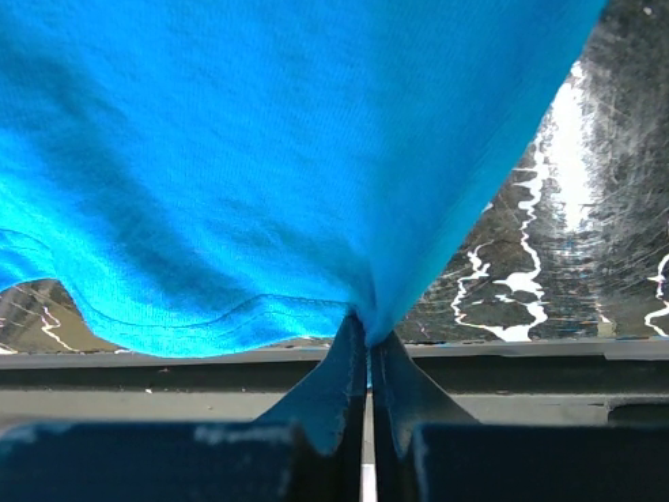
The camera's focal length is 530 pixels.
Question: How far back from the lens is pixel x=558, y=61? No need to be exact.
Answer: That's 7 cm.

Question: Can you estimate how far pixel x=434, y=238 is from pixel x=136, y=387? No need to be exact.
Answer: 20 cm

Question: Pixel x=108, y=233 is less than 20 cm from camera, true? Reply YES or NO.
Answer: YES.

